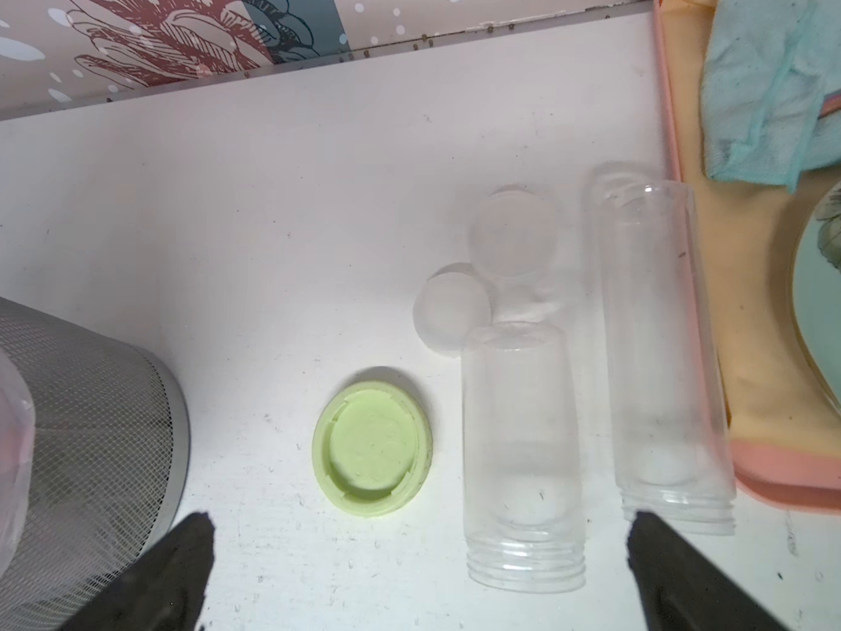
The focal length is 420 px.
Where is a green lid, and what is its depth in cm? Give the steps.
Position in the image: (373, 444)
Edge pixels: (312, 448), (432, 448)
Apparent size = 432 - 312 = 120 px
Actual size: about 8.1 cm
Distance = focal length * actual size / apparent size = 420 * 8.1 / 120 = 28.4 cm
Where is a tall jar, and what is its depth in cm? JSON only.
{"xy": [664, 345], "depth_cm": 27.0}
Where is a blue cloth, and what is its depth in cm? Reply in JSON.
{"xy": [755, 72], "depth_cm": 29.7}
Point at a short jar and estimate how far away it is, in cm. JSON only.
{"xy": [523, 444], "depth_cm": 27.0}
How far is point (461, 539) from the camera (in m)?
0.262
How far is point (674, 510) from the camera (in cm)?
23.9
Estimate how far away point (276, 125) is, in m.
0.400
